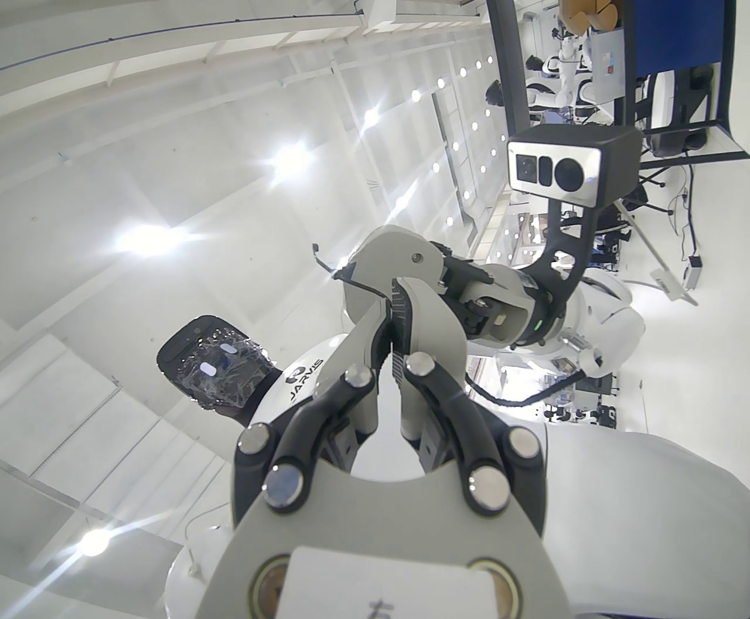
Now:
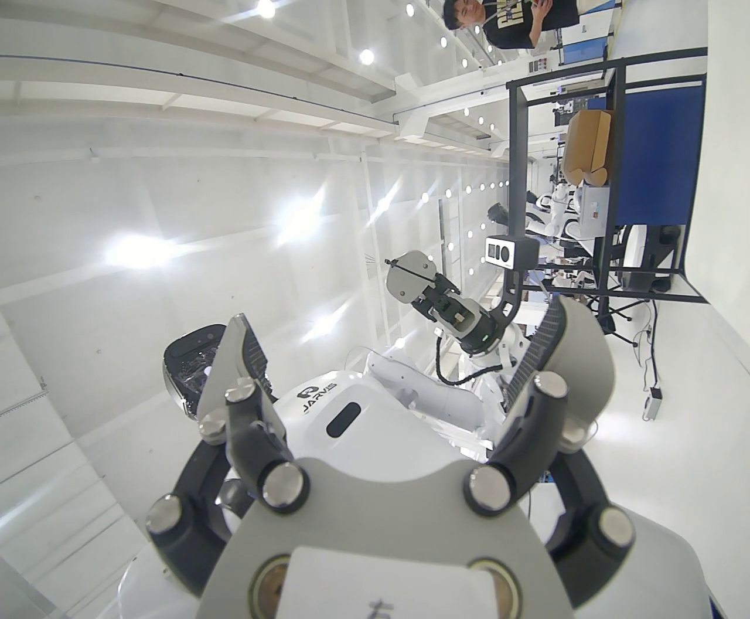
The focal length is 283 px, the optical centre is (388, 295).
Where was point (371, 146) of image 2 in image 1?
[339, 51]
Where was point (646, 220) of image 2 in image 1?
[673, 63]
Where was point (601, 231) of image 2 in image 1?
[620, 89]
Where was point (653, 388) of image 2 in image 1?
[691, 257]
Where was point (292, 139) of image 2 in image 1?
[251, 71]
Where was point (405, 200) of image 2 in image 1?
[394, 105]
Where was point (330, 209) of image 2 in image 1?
[316, 140]
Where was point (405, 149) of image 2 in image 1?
[380, 42]
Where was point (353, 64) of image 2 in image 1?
out of view
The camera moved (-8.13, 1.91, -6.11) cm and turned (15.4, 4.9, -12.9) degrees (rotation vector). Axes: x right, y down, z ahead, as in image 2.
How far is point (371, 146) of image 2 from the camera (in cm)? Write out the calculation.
In image 1: (339, 51)
Lens distortion: too large to triangulate
Depth by eye ≈ 456.0 cm
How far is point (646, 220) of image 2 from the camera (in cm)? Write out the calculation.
In image 1: (673, 63)
Lens distortion: too large to triangulate
Depth by eye ≈ 131.2 cm
